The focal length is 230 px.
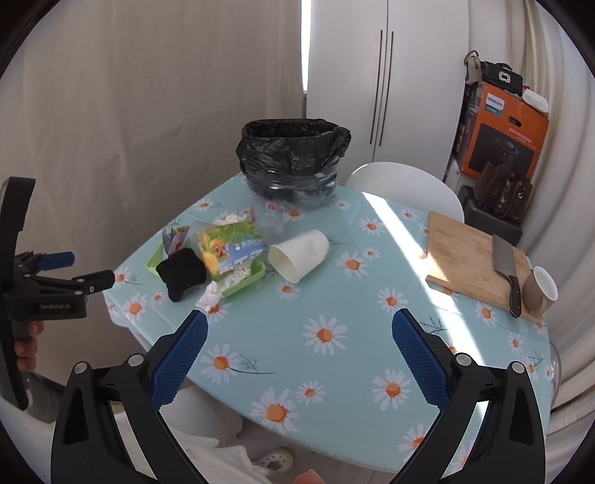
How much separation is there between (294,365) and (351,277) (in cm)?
18.8

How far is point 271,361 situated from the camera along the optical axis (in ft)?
0.948

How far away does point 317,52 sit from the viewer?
105.5 cm

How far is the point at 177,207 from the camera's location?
0.760m

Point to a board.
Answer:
[472, 257]

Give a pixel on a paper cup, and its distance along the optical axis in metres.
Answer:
(298, 257), 0.360 metres

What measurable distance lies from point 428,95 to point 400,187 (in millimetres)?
895

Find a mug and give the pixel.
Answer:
(541, 294)

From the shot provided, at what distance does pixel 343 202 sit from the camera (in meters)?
0.583

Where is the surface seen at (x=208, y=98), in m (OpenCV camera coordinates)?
(-0.331, -0.558, 0.680)

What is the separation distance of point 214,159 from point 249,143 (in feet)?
1.646

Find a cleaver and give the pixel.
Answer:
(506, 268)

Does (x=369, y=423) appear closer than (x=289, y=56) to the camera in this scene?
Yes

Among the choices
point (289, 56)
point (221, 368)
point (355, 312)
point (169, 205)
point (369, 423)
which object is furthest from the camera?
point (289, 56)

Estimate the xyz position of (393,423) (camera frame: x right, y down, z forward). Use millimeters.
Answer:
(127, 231, 214)

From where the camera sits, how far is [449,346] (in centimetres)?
28.8

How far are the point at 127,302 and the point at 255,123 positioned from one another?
512mm

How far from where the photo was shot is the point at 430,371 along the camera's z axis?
0.068 meters

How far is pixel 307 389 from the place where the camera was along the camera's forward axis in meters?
0.260

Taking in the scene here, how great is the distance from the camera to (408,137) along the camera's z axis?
1.181m

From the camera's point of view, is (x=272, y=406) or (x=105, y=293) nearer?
(x=272, y=406)
